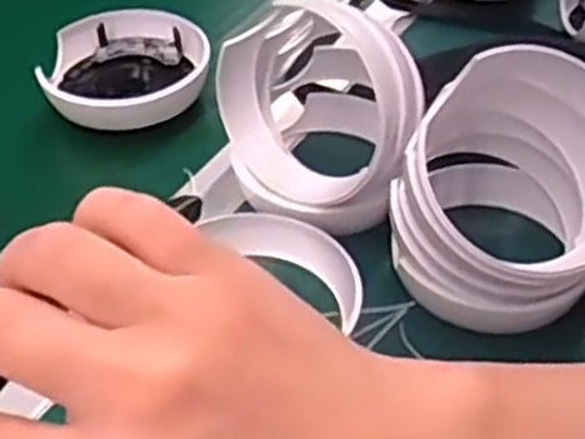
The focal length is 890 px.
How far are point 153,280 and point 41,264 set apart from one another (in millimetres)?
24

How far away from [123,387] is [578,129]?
35.9 cm

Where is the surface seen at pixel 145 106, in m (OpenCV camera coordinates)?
(-0.099, -0.076, 0.600)

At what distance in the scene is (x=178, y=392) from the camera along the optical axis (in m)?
0.187

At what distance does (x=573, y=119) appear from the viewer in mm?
479

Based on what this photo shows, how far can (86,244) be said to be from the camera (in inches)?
7.95

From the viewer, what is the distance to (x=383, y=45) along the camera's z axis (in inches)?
18.51

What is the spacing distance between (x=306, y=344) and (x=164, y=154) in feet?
1.456

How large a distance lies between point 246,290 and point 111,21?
491mm

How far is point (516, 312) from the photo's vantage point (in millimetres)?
466

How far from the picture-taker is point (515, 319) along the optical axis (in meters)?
0.470

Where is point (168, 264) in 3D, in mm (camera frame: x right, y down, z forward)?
(-29, 10, 207)

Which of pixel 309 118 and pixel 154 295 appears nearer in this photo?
pixel 154 295

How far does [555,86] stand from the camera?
1.567 ft

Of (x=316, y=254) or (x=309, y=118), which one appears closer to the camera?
(x=316, y=254)

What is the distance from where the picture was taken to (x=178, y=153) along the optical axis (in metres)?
0.636

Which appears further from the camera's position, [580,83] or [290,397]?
[580,83]

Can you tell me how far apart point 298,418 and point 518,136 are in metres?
0.355

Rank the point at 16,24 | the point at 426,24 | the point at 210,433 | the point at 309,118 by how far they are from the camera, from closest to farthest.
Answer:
the point at 210,433
the point at 309,118
the point at 426,24
the point at 16,24

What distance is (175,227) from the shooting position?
21.4 centimetres

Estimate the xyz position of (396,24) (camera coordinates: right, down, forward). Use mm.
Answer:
(86, -160, 719)

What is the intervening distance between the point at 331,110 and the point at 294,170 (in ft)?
0.284

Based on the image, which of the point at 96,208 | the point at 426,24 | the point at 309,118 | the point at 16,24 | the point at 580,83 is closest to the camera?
the point at 96,208
